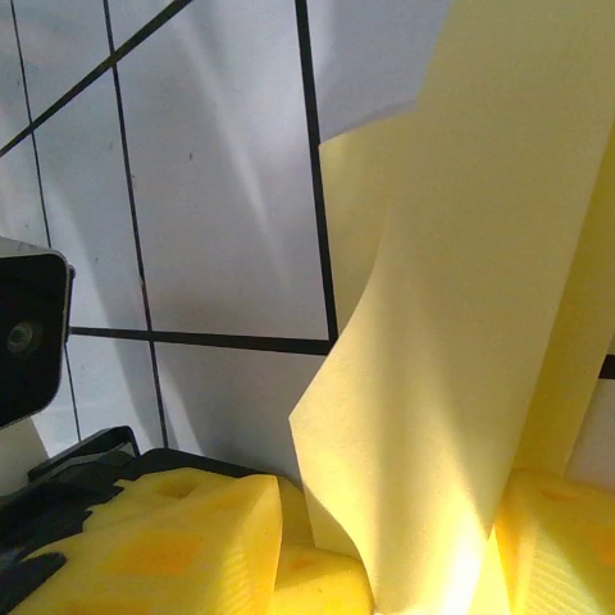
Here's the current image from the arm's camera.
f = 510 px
(1) For alignment with the paper @ x=406, y=423, what lateral step should the arm take?
Solution: Right: 0.4 cm.
(2) Need depth of the paper @ x=406, y=423 from the camera.
Solution: 9.7 cm.
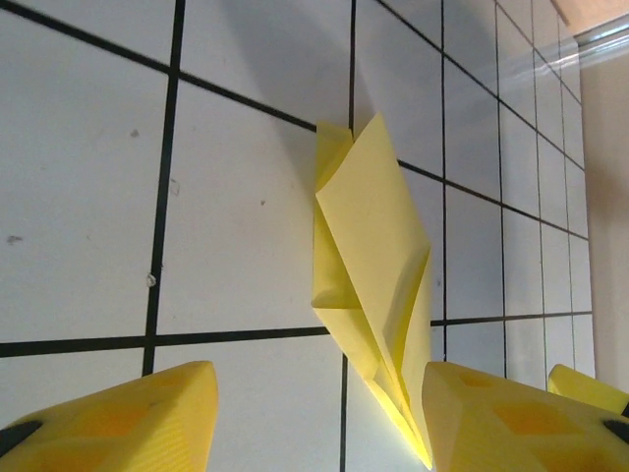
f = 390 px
(3) For alignment with the yellow paper @ x=371, y=245, what lateral step should the arm take?
Solution: Right: 3.0 cm.
(4) Need depth of the yellow paper @ x=371, y=245 from the camera.
Solution: 20.8 cm.
